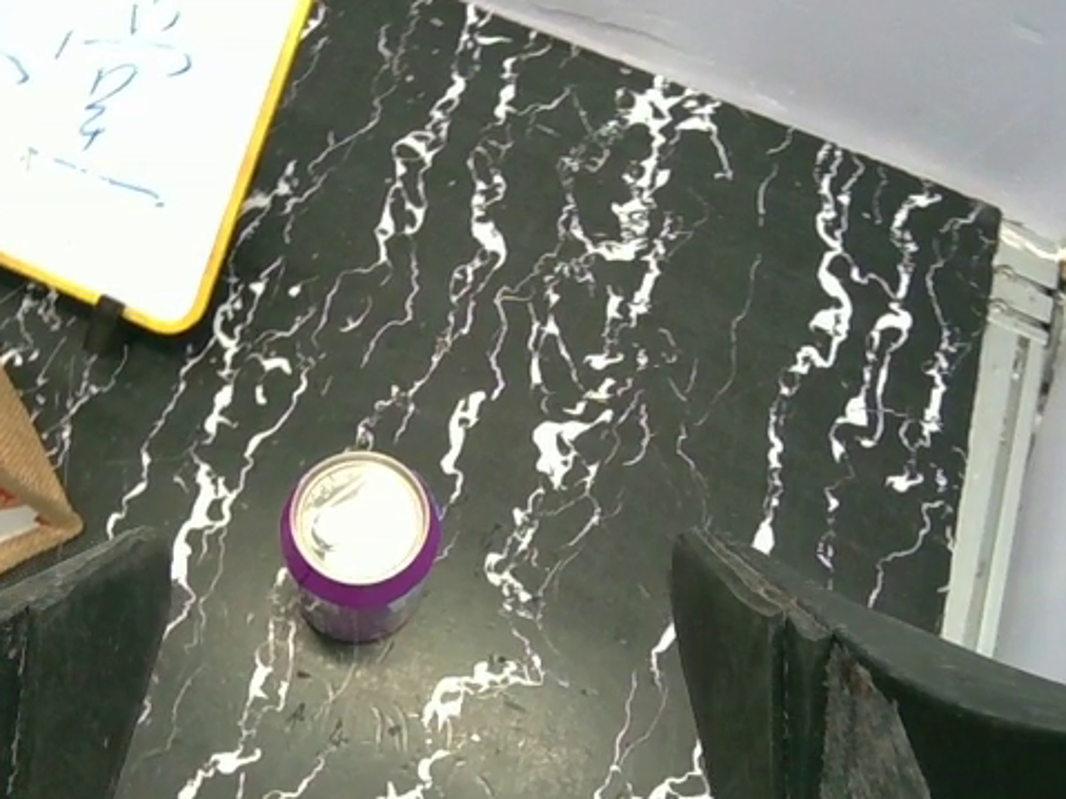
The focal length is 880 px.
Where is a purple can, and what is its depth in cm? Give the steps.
Position in the image: (361, 530)
Opposite edges: (282, 513), (427, 577)
Size in pixels = sqrt((427 - 282)**2 + (577 - 513)**2) = 158 px
Actual size ~ 6.2 cm
Depth = focal length * actual size / size in pixels = 880 * 6.2 / 158 = 34.5 cm
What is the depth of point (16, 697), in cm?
9.5
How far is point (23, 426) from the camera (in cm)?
43.8
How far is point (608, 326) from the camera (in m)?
0.521
